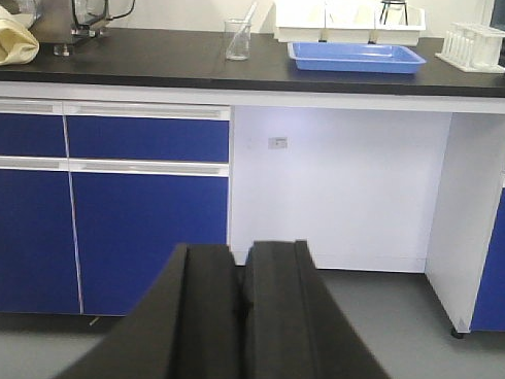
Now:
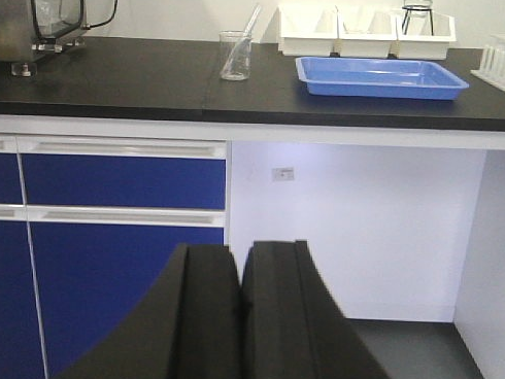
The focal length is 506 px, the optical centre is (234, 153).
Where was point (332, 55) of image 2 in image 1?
[320, 41]
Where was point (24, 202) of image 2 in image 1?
[67, 156]
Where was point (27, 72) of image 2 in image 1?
[66, 52]
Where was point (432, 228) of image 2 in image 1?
[405, 189]
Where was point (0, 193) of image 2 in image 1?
[48, 148]
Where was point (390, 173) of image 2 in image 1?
[368, 142]
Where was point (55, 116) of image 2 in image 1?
[94, 85]
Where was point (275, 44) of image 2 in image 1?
[271, 34]
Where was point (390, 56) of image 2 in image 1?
[369, 42]
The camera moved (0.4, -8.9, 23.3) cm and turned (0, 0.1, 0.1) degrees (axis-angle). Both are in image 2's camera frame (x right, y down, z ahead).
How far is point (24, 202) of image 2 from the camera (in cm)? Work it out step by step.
In image 1: (67, 156)
Lens distortion: small
Corrected for the turn = (67, 156) rotated by (0, -0.1, -0.1) degrees = (66, 156)
Disparity in y = 156 - 202 = -46 px
Pixels from centre = 156 - 153 = 3 px
Depth = (focal length · move down - pixels from centre · move ahead) / disparity = (506 · (-8.9) - 3 · 23.3) / (-46) = (-4503.4 - 69.9) / (-46) = -4573.3 / (-46) = 99.4 cm
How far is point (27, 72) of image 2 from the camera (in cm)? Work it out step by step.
In image 1: (66, 52)
Lens distortion: small
Corrected for the turn = (66, 52) rotated by (0, -0.1, -0.1) degrees = (65, 52)
Disparity in x = 65 - 27 = 38 px
Pixels from centre = 65 - 234 = -169 px
Depth = (focal length · move right - pixels from centre · move ahead) / disparity = (506 · 0.4 - (-169) · 23.3) / 38 = (202.4 - (-3937.7)) / 38 = 4140.1 / 38 = 109.0 cm
